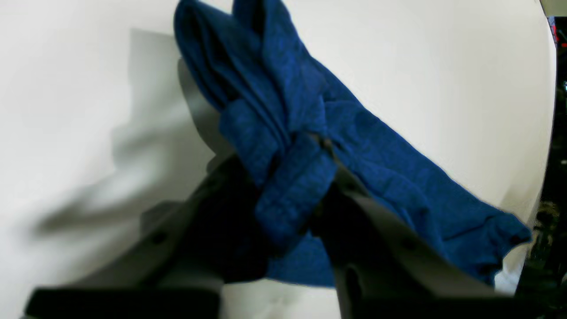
<question>Compared with the spot at (397, 16), is the spot at (14, 279) farther from the camera?</question>
<answer>No.</answer>
<question>How do the spot at (111, 220) and the spot at (310, 299) compare, which is closer to the camera?</question>
<answer>The spot at (111, 220).</answer>
<question>Kindly provide the distance between the spot at (130, 119) and the spot at (14, 279).</question>
<answer>8.7 centimeters.</answer>
<question>Quick one: depth of the spot at (79, 56)?</question>
<answer>10.9 centimeters.</answer>
